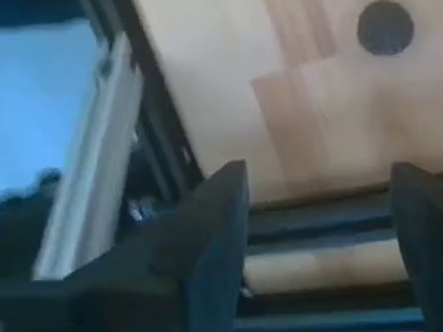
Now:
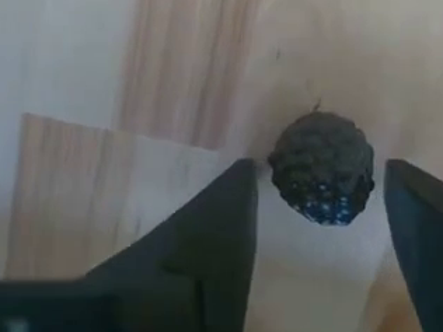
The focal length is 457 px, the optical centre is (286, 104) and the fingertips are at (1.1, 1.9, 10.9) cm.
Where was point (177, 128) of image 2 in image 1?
[312, 53]
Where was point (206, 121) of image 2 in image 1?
[322, 42]
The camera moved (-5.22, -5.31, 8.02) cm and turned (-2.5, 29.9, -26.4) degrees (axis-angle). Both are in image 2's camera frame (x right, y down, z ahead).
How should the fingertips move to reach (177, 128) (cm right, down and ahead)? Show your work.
Same point in image 1: (312, 53)
Lens distortion: small
Corrected for the turn = (312, 53) rotated by (2.5, -29.9, 26.4) degrees = (95, -13)
Shift in y = -13 - 128 = -141 px
Pixels from centre = -13 - 104 = -117 px
Depth = (focal length * move down - pixels from centre * move ahead) / shift = (457 * (-5.31) - (-117) * 8.02) / (-141) = (-2426.67 - (-938.34)) / (-141) = -1488.33 / (-141) = 10.6 cm
Right of the camera = (x - centre x) * depth / focal length = (177 - 286) * 10.6 / 457 = -2.5 cm
Down from the camera = (y - centre y) * depth / focal length = (128 - 104) * 10.6 / 457 = 0.6 cm
From the fingertips = (right, down, depth) - fingertips = (-2.5, 0.6, 10.6) - (1.1, 1.9, 10.9) = (-3.6, -1.3, -0.3) cm
Would closing now pinch that exact spot? maybe
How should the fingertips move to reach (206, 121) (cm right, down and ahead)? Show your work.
Same point in image 1: (322, 42)
Lens distortion: small
Corrected for the turn = (322, 42) rotated by (2.5, -29.9, 26.4) degrees = (111, -18)
Shift in y = -18 - 121 = -139 px
Pixels from centre = -18 - 104 = -122 px
Depth = (focal length * move down - pixels from centre * move ahead) / shift = (457 * (-5.31) - (-122) * 8.02) / (-139) = (-2426.67 - (-978.44)) / (-139) = -1448.23 / (-139) = 10.4 cm
Right of the camera = (x - centre x) * depth / focal length = (206 - 286) * 10.4 / 457 = -1.8 cm
Down from the camera = (y - centre y) * depth / focal length = (121 - 104) * 10.4 / 457 = 0.4 cm
From the fingertips = (right, down, depth) - fingertips = (-1.8, 0.4, 10.4) - (1.1, 1.9, 10.9) = (-2.9, -1.5, -0.5) cm
Would closing now pinch that exact spot? maybe
